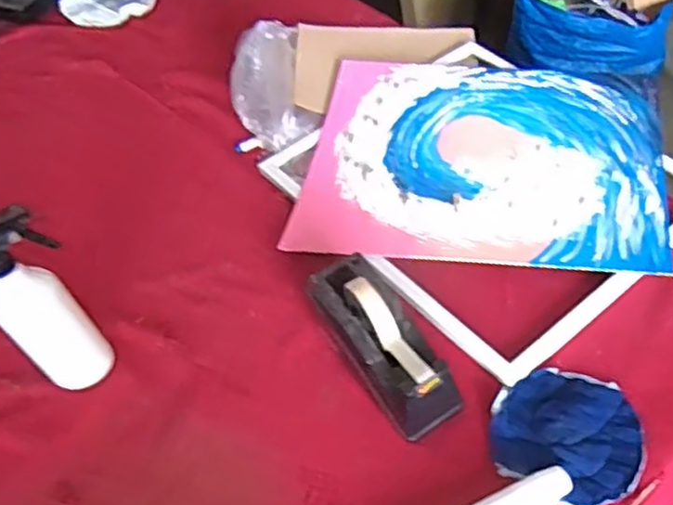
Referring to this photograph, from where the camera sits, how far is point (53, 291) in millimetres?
831

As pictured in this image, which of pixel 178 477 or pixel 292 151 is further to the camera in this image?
pixel 292 151

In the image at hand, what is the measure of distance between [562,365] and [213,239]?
48.8 cm

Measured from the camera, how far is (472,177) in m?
0.989

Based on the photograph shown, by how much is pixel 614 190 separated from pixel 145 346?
62.8 centimetres

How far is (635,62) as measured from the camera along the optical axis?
137.2 centimetres

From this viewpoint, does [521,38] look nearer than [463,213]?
No

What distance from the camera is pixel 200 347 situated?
879mm

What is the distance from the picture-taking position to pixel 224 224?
101.5cm

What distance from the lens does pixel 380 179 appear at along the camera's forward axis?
1014 millimetres

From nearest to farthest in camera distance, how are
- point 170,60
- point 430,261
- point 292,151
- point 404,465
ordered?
1. point 404,465
2. point 430,261
3. point 292,151
4. point 170,60

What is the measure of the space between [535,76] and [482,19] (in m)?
0.724

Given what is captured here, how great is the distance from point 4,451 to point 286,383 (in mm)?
318

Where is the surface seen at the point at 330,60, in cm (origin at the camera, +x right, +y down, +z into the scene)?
(-0.3, -31.3, 121.3)

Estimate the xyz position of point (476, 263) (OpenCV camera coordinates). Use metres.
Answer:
(0.175, 0.013, 0.876)

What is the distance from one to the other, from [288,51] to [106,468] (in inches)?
24.94

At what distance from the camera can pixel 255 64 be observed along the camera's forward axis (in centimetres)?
109.3

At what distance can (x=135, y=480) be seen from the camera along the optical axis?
78.9 centimetres

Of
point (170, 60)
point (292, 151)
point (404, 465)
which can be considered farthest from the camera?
point (170, 60)

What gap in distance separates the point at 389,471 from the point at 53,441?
381 mm

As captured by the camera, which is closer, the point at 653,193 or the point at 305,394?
the point at 305,394

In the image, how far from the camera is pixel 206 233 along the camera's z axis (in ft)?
3.313

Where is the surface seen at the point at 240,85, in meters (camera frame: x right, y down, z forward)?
(-0.131, -0.240, 1.097)
